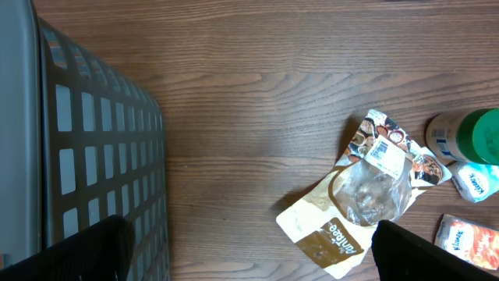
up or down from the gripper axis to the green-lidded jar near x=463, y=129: down
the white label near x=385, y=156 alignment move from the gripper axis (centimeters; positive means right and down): +17.2, +8.6
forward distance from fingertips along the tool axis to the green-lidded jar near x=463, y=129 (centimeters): 19.9
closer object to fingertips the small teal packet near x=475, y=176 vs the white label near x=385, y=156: white label
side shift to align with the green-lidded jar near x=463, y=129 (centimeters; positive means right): +24.9
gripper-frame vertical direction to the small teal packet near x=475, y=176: down
